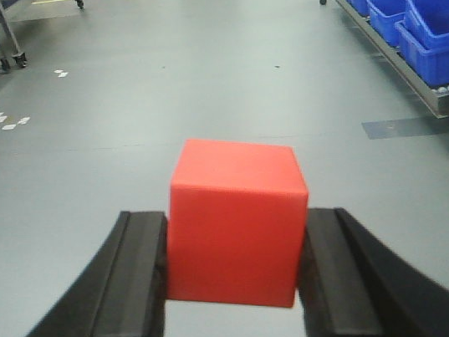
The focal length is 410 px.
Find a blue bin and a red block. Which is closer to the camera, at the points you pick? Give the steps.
Blue bin: at (441, 66), depth ≈ 157.7 cm
Red block: at (240, 194), depth ≈ 10.1 cm
Compare the depths: 10.1 < 157.7
Closer: red block
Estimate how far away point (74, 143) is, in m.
2.00
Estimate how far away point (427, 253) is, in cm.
124.3
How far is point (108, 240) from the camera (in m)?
0.11
